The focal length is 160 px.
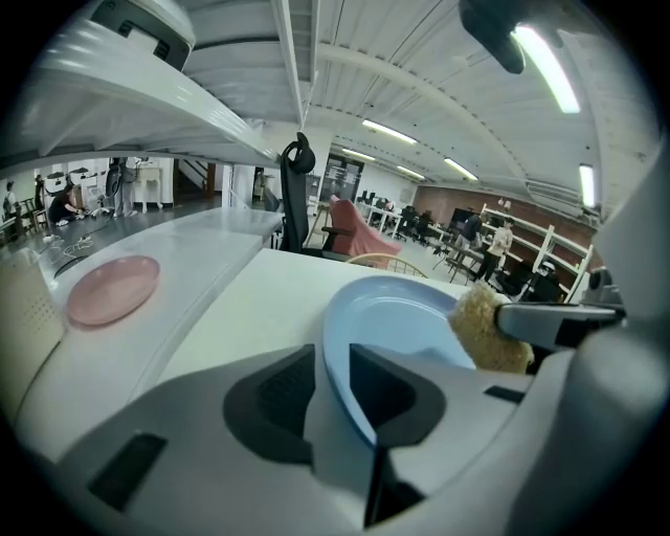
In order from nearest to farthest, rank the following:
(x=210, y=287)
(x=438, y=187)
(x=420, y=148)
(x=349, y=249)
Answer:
(x=210, y=287)
(x=349, y=249)
(x=420, y=148)
(x=438, y=187)

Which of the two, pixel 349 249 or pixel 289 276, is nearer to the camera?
pixel 289 276

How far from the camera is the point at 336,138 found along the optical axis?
4.320m

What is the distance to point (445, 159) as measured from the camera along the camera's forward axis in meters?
3.018

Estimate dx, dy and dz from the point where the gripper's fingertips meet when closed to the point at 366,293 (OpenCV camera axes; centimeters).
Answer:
(3.9, -1.8, 10.7)

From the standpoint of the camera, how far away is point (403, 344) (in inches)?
6.74

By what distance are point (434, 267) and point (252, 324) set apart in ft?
12.839

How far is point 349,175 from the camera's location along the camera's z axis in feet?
15.682

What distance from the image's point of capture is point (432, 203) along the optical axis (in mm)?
4755

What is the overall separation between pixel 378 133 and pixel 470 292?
5092 millimetres

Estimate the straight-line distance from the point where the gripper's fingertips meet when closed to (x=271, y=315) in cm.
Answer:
9.7

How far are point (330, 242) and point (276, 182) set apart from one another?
13.364 feet

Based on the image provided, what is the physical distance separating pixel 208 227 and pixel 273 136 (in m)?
4.654

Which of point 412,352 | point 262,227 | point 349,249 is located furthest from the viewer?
point 349,249

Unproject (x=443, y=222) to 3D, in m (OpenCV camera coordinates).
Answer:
(3.627, -1.514, 4.502)

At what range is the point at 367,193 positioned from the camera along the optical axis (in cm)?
500.5

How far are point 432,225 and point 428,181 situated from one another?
1.779 meters

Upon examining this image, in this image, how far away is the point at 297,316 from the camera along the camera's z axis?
0.178 meters

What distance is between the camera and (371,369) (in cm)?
7.8

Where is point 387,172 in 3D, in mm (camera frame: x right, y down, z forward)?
(1875, -3292, 4781)

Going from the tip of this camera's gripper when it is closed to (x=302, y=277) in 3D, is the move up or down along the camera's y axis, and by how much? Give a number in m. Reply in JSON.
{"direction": "up", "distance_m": 0.038}

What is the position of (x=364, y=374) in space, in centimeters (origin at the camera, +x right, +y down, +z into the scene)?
(1.9, 6.2, 8.2)

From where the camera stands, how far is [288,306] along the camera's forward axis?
0.189m

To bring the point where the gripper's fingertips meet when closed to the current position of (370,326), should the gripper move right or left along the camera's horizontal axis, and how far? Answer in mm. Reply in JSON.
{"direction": "right", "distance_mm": 36}

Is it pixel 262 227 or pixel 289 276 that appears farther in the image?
pixel 262 227

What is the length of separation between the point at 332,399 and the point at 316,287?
6.04 inches

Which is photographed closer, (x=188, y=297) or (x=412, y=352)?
(x=412, y=352)
